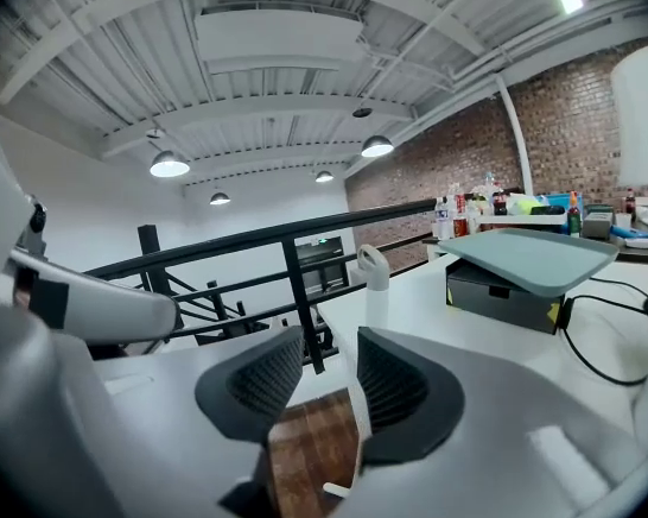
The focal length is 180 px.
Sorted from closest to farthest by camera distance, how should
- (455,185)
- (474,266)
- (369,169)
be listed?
1. (474,266)
2. (455,185)
3. (369,169)

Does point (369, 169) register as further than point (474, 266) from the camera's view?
Yes

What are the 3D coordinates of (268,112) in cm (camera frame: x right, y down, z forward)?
(-80.8, -206.0, 199.7)

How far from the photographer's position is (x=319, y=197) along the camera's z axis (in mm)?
5822

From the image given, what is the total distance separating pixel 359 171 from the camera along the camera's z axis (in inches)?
204.85

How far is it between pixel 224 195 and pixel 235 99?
257.9 cm

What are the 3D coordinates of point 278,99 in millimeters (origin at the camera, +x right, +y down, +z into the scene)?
(-695, -2316, 1987)

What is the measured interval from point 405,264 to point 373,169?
2734mm

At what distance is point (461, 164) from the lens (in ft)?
7.437

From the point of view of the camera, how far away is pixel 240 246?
29.90 inches

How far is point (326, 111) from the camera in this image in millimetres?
2230

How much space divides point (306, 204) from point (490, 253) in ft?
19.126

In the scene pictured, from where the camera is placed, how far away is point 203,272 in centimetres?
459.0

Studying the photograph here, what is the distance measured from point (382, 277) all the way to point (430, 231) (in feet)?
12.309

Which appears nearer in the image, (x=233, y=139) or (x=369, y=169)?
(x=233, y=139)

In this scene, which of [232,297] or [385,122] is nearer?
[385,122]

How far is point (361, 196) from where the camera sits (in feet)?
17.889

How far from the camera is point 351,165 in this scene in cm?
509.5

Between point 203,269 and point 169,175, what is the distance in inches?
134.24

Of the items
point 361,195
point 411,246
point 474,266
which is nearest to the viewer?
point 474,266

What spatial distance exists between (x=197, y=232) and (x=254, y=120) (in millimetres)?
3929

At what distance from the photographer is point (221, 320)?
3146 millimetres

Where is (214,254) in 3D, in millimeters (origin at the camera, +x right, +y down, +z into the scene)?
(-491, -11, 733)
